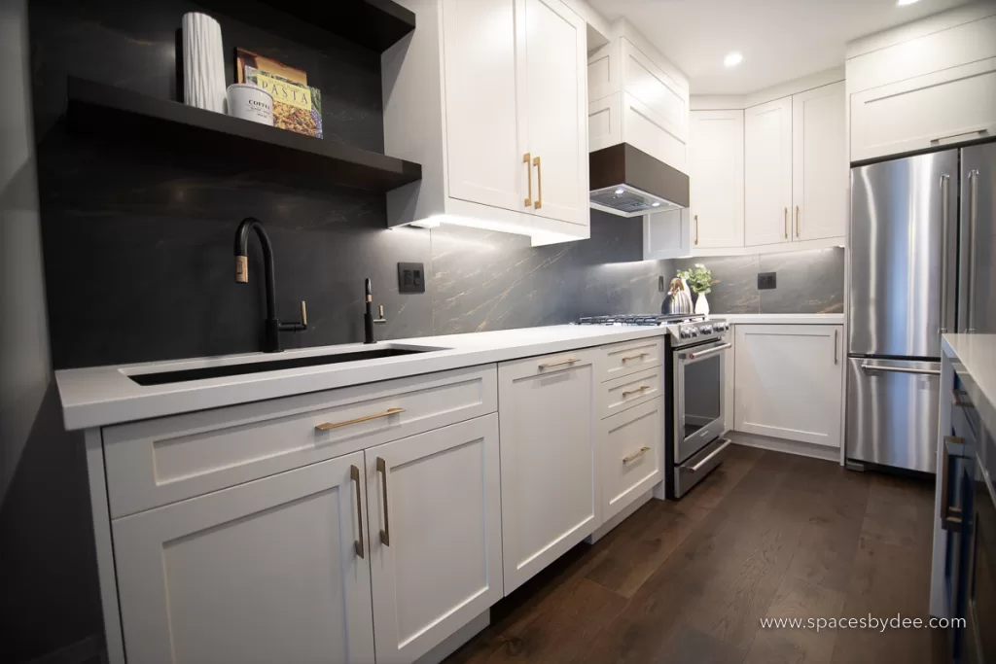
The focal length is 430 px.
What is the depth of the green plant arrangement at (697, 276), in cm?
339.8
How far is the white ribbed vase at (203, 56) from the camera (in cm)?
117.9
